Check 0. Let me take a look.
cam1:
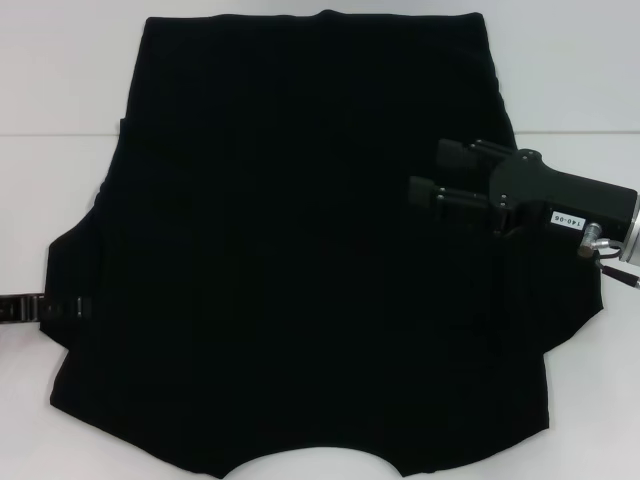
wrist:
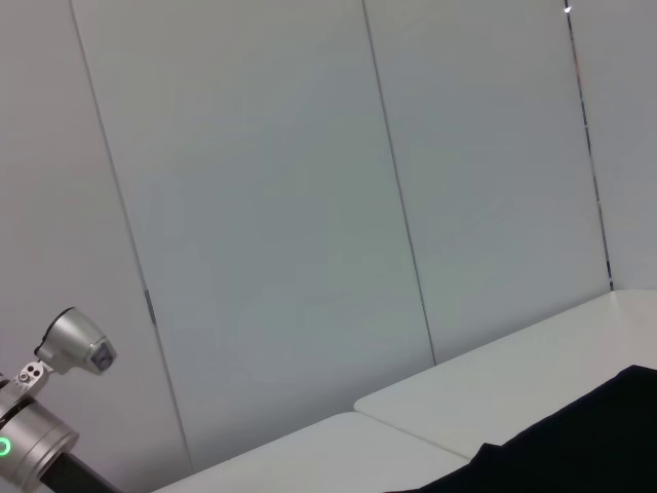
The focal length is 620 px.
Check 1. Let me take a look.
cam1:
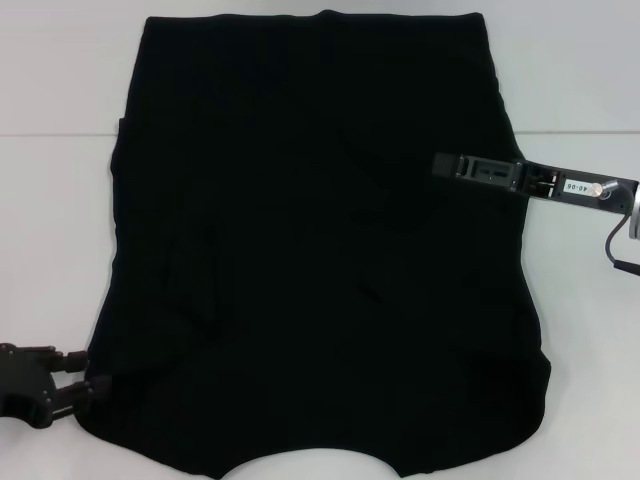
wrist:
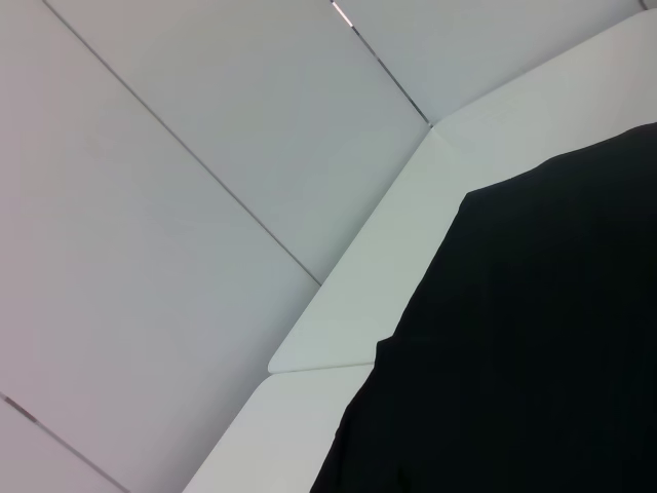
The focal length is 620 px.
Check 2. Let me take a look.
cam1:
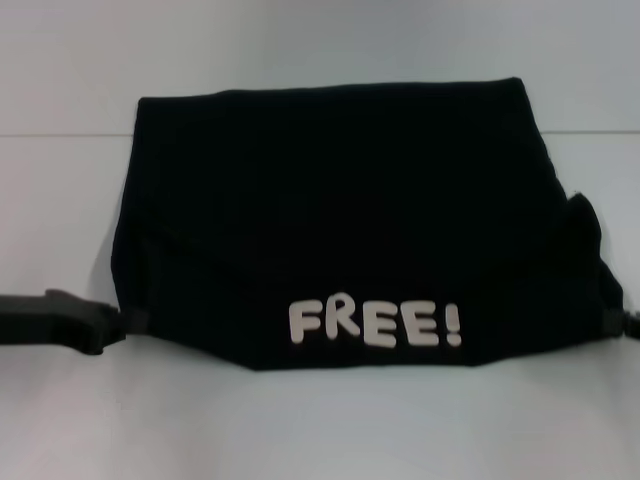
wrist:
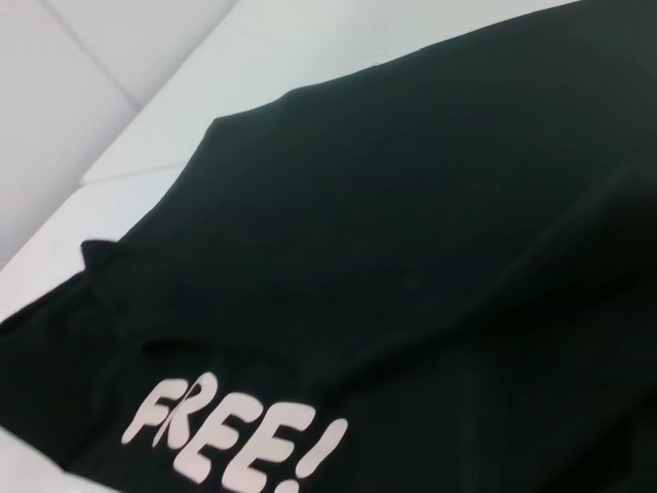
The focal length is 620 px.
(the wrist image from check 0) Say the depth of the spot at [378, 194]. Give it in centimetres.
93.5 cm.

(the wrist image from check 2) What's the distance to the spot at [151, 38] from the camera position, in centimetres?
103.6 cm.

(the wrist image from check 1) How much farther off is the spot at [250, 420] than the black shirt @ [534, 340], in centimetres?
28.3 cm.

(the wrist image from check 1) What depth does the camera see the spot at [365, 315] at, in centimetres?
76.4 cm.

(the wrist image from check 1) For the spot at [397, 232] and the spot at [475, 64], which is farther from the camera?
The spot at [475, 64].

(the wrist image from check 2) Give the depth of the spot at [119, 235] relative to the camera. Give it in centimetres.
67.6 cm.

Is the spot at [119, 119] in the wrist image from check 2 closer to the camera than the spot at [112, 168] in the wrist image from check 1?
No.

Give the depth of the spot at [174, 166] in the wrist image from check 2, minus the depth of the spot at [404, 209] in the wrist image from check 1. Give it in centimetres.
-21.3 cm.

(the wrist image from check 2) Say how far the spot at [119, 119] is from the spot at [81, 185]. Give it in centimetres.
12.4 cm.

